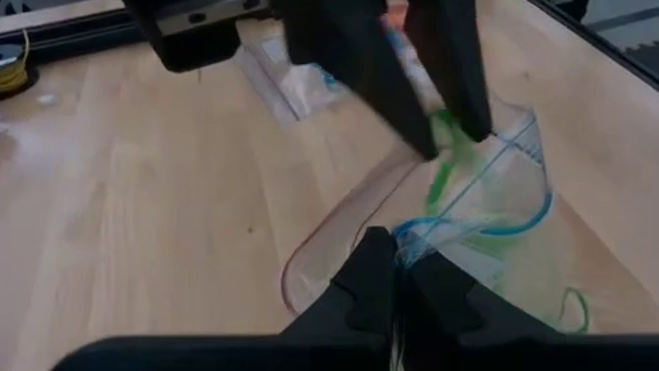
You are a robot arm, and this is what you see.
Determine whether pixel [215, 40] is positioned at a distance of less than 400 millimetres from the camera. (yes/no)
Yes
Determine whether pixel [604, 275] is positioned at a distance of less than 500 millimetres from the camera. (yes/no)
Yes
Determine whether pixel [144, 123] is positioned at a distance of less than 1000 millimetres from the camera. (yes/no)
Yes
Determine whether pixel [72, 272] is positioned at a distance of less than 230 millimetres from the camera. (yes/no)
No
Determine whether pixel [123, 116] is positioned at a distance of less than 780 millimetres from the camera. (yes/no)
Yes
